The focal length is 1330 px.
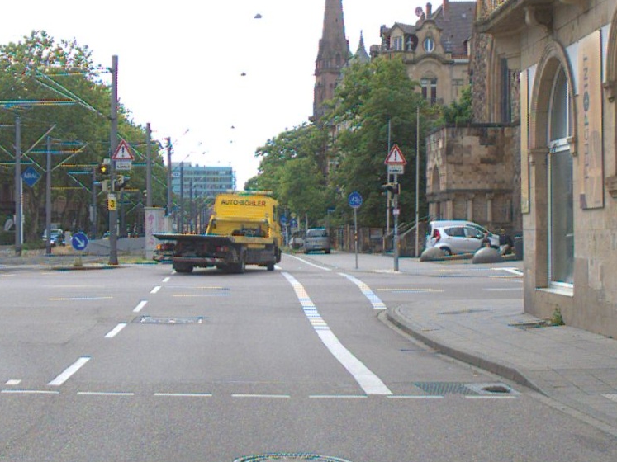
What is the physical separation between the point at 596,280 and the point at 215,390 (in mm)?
7266

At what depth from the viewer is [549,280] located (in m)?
21.2

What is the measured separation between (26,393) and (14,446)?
2895 millimetres

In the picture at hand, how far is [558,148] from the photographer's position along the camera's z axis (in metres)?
20.7

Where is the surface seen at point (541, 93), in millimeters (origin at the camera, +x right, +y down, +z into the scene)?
(3641, -2054, 21032)

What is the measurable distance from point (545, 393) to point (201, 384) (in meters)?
3.27

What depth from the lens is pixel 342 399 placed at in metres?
11.9

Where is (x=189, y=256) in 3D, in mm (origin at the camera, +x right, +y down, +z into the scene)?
(-3730, 747, 41631)

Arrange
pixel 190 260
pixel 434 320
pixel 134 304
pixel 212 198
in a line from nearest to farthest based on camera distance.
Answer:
pixel 434 320
pixel 134 304
pixel 190 260
pixel 212 198

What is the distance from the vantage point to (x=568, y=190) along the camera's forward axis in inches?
839

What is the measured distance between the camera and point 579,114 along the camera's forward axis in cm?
1869

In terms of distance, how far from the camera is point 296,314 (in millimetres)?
24027

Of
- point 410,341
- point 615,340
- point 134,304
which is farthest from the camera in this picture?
point 134,304

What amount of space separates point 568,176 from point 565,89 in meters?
1.38

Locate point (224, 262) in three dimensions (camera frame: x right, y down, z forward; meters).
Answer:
(-2.66, 0.96, 41.96)

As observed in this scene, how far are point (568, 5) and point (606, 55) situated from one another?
234cm

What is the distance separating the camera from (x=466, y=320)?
21479mm

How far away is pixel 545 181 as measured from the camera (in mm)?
21255

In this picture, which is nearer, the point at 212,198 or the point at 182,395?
the point at 182,395

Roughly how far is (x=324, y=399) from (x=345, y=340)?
7.70 meters

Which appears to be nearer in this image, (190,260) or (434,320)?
(434,320)

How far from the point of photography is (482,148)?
7261cm

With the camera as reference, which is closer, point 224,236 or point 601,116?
point 601,116
